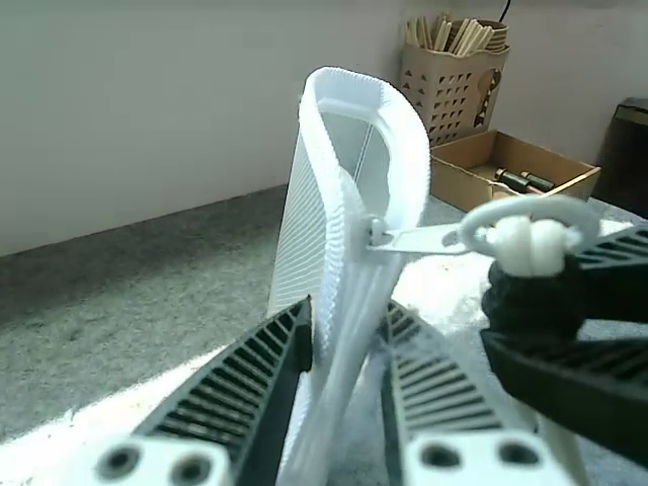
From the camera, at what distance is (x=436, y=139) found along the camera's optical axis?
2.004ft

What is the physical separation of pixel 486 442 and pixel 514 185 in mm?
559

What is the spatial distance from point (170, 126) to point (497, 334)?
1.376 feet

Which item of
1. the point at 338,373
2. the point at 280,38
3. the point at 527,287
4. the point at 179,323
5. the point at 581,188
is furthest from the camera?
the point at 581,188

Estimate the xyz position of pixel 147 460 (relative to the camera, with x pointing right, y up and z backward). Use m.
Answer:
(-0.028, -0.034, -0.073)

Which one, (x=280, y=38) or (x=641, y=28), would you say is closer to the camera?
(x=280, y=38)

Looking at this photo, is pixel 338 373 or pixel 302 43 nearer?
pixel 338 373

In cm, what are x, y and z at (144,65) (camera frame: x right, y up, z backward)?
(-16.2, 16.0, -41.3)

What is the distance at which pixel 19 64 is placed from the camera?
35.8 centimetres

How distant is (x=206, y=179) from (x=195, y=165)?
2.0 cm

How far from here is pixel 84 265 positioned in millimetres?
409

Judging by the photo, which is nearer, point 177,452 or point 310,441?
point 177,452

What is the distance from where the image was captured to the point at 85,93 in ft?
1.298

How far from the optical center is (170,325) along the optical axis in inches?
14.03

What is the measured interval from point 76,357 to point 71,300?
0.218 ft

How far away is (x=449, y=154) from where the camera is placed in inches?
24.02

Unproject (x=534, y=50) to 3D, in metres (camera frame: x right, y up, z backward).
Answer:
(0.322, 0.297, -0.705)

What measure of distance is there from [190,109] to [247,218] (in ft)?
0.402

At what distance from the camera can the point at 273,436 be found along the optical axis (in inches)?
3.71

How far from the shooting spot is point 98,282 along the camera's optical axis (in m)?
0.391

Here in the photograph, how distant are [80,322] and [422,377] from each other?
0.331 meters

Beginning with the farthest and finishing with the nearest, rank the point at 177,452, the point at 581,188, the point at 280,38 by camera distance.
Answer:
the point at 581,188, the point at 280,38, the point at 177,452

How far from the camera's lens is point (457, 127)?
0.622m
